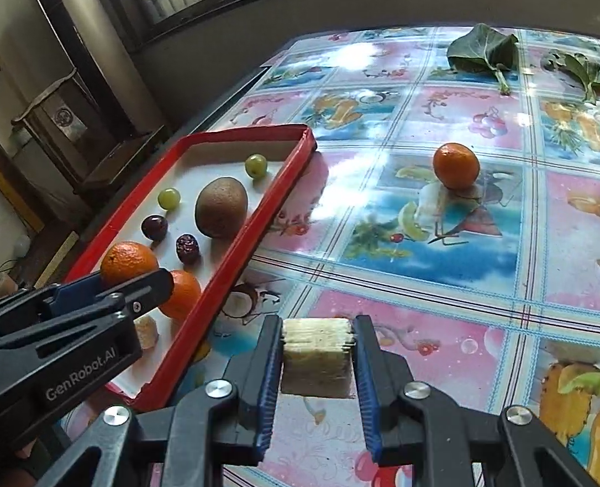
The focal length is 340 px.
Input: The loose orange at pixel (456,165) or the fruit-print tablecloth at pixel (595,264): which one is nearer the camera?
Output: The fruit-print tablecloth
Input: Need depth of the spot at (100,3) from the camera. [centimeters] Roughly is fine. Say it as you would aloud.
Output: One hundred thirty-one centimetres
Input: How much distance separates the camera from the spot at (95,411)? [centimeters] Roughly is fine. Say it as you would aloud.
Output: Twenty-one centimetres
